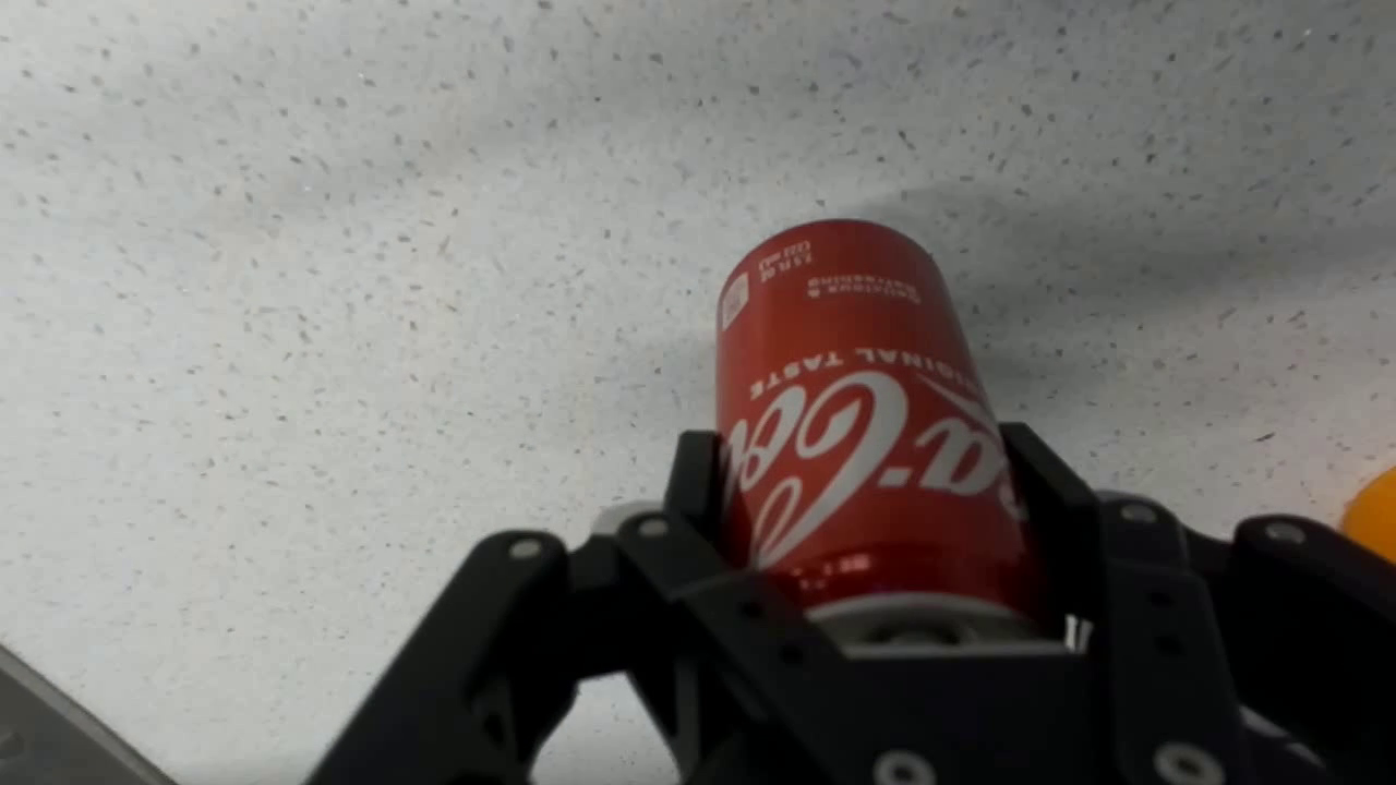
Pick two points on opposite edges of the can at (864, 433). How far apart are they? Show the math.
Actual size ≈ 5.0 cm
Edge pixels: (723, 440), (997, 427)
Apparent size = √((997 - 723)² + (440 - 427)²) = 274 px
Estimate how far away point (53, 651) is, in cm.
34.8
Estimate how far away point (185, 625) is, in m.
0.336
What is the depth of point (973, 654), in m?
0.094
